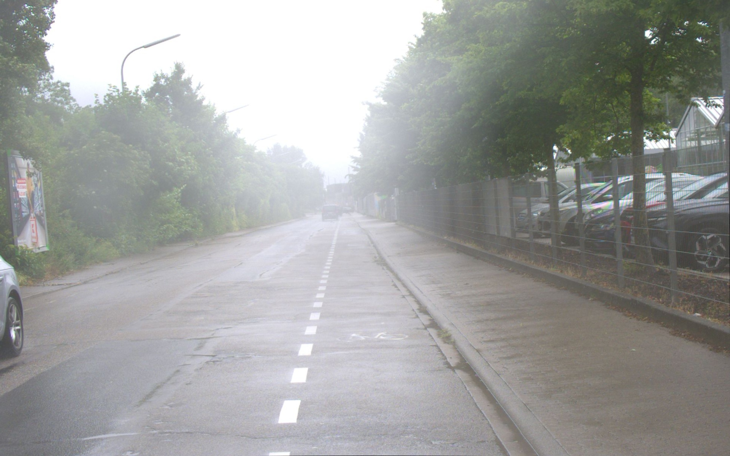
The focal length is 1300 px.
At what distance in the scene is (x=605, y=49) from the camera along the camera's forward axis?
52.3 ft

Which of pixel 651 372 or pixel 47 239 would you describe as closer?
pixel 651 372

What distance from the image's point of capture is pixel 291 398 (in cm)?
982

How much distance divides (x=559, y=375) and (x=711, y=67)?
6490mm

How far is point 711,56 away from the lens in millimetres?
16188

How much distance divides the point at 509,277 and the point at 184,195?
41.1m

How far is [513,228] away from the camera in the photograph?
27.6 meters

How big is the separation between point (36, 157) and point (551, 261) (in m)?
17.6

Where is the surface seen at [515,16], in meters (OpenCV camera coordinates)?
(1.96, -2.62, 16.63)

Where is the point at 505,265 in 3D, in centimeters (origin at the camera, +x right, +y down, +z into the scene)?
(280, 82, 2549)

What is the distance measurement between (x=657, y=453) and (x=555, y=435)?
95cm

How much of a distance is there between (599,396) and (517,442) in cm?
140

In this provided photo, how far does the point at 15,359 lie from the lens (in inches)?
527

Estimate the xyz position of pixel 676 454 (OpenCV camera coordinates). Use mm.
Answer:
(1708, 1248, 7080)

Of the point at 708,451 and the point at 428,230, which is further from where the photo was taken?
the point at 428,230

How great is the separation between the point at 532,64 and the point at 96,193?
34.7 metres

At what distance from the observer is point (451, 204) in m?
44.6

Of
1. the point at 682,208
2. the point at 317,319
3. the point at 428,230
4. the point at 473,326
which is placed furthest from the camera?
the point at 428,230

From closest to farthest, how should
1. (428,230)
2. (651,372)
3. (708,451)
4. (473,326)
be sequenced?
1. (708,451)
2. (651,372)
3. (473,326)
4. (428,230)

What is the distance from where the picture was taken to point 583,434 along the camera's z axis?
7905 mm

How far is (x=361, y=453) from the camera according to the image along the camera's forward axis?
7712 mm

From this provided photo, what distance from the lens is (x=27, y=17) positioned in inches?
1461
